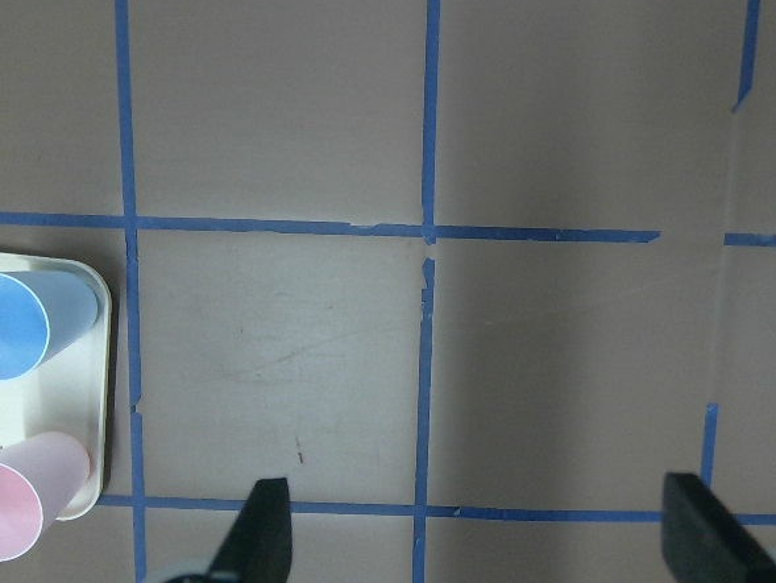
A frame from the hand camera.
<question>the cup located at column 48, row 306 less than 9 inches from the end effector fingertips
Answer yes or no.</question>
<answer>no</answer>
